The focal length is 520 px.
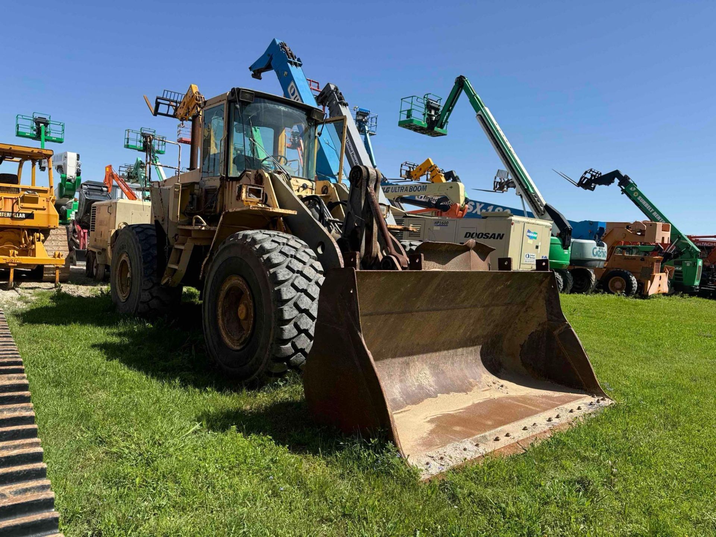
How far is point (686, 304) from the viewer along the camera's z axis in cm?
1627

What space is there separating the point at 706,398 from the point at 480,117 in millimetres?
16870

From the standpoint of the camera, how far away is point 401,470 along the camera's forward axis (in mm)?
2873

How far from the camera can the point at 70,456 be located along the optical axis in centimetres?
292

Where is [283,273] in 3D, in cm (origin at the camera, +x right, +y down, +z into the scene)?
(-58, 4, 410)

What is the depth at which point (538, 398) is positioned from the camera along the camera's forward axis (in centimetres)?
427

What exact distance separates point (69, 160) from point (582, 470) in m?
19.9

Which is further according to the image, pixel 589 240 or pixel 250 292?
pixel 589 240

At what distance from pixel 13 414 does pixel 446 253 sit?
3.42 meters

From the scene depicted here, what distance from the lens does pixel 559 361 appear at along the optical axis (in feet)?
15.2

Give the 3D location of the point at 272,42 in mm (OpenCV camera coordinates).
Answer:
(-2065, -5448, 12570)

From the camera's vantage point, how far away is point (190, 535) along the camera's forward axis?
232cm

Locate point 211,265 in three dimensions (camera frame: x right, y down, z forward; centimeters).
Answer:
(-140, -3, 499)

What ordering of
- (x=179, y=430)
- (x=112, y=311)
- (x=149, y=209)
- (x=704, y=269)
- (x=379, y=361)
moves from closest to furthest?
(x=179, y=430), (x=379, y=361), (x=112, y=311), (x=149, y=209), (x=704, y=269)

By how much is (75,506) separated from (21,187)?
9.92m

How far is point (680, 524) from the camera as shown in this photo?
2674 mm

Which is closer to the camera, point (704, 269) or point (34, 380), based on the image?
point (34, 380)

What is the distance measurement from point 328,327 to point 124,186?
2120cm

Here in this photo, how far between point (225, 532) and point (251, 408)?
62.0 inches

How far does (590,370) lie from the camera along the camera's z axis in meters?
4.47

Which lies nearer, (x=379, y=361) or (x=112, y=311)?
(x=379, y=361)

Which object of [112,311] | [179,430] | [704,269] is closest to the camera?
[179,430]

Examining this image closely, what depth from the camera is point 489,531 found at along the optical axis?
97.7 inches
